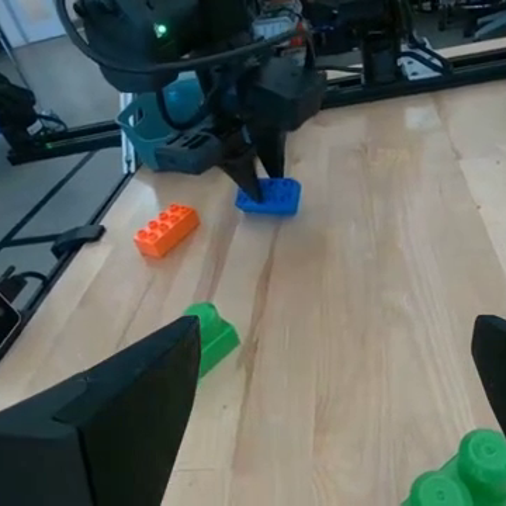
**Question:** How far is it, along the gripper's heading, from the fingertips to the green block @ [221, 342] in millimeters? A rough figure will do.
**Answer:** 182 mm.

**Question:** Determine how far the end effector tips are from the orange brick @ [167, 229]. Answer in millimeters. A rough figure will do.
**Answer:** 365 mm.

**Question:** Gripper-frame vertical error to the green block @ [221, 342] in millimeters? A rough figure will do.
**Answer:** Down: 113 mm.

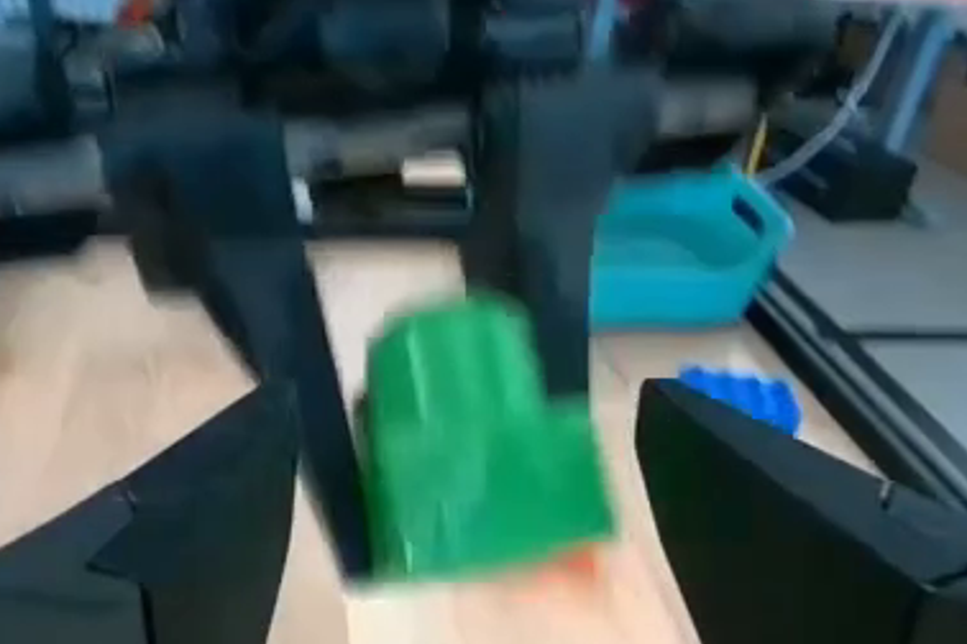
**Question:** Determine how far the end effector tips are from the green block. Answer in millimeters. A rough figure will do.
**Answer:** 12 mm.

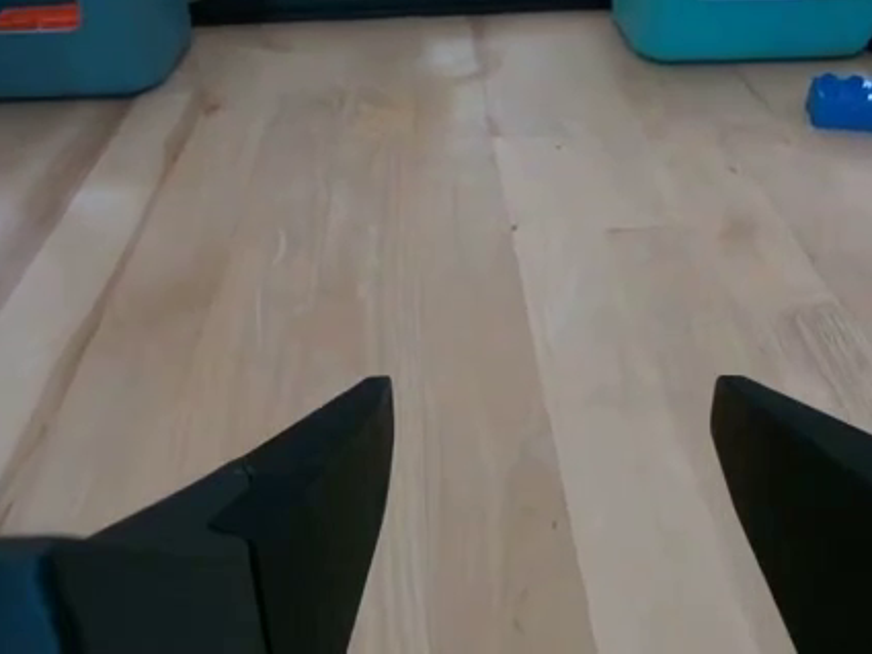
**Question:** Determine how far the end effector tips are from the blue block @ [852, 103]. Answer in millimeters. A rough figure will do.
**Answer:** 370 mm.

